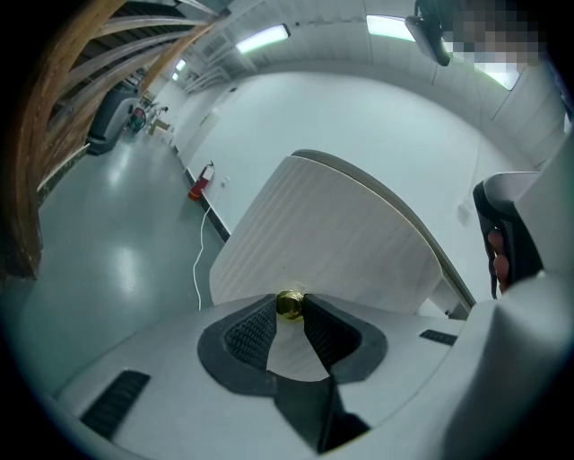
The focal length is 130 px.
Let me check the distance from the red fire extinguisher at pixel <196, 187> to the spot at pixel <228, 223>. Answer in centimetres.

approx. 61.9cm

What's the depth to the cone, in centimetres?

There isn't a cone in this view.

